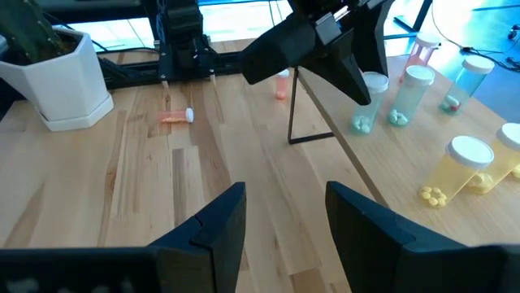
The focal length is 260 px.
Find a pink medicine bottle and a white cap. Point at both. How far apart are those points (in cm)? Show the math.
Pink medicine bottle: at (426, 40), depth: about 30.9 cm
White cap: at (468, 150), depth: about 18.3 cm
Offset across the image: about 13.8 cm
Depth offset = 30.9 - 18.3 = 12.6 cm
Total distance = sqrt(offset across the image^2 + depth offset^2) = sqrt(13.8^2 + 12.6^2) = 18.7 cm
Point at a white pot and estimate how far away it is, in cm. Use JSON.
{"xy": [60, 82], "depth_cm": 42.3}
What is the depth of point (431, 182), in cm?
21.5
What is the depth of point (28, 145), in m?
0.46
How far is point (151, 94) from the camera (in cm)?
57.5
